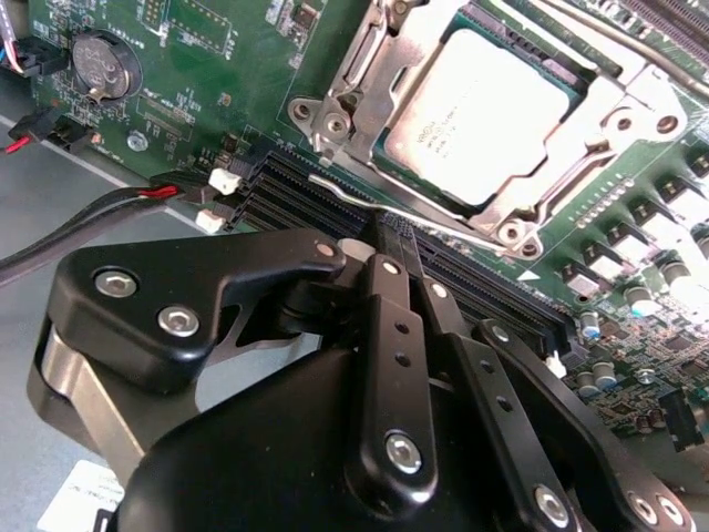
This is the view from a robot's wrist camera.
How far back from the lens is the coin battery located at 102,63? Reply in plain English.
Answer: Roughly 14.4 centimeters from the viewpoint.
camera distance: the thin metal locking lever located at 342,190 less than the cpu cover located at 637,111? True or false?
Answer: False
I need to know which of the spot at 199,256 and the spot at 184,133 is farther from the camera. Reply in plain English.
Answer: The spot at 184,133, it's more distant.
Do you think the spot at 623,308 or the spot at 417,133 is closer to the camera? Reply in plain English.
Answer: Going with the spot at 417,133.
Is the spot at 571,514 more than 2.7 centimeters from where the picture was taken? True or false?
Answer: True
